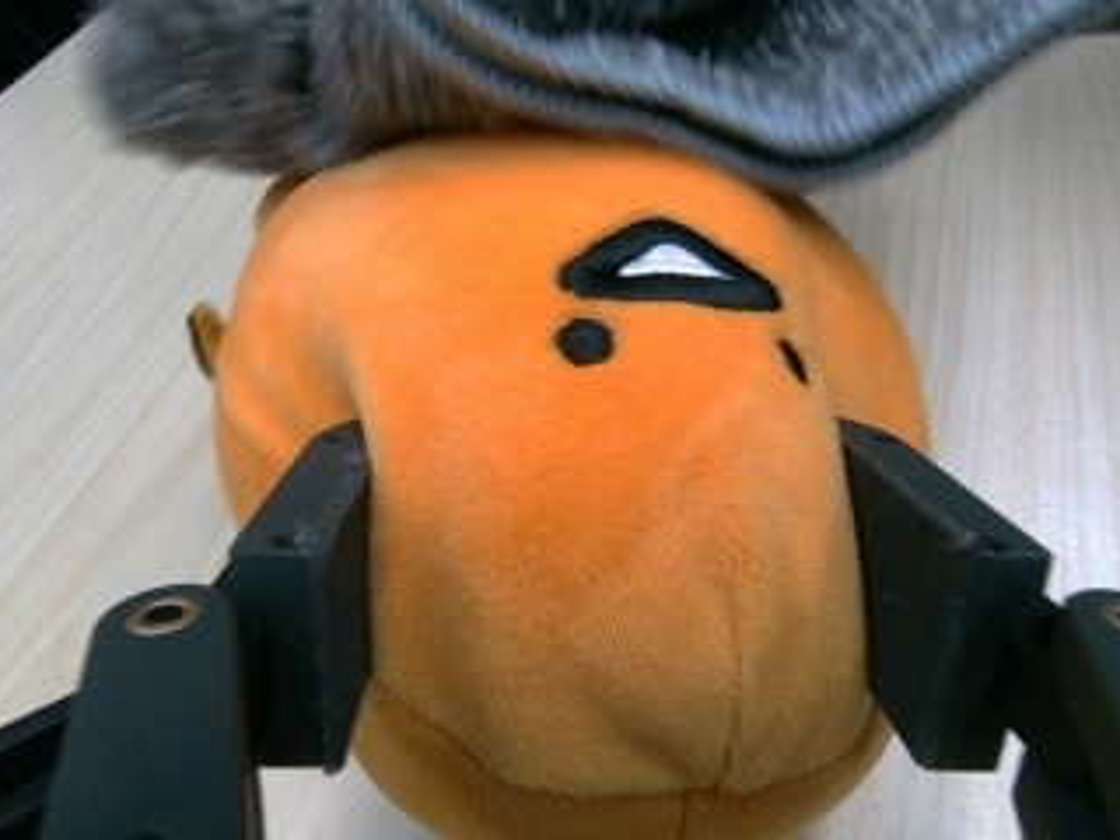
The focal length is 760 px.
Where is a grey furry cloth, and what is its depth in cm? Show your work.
Location: (796, 89)
Opposite edges: (99, 94), (974, 94)
Apparent span = 974 - 99 = 875 px
True span ≈ 14.5 cm
Depth = focal length × true span / apparent span = 760 × 14.5 / 875 = 12.6 cm
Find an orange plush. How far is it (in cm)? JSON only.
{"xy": [596, 330], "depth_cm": 8.3}
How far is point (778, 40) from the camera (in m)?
0.12
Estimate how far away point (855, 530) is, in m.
0.08
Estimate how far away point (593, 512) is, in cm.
7.3
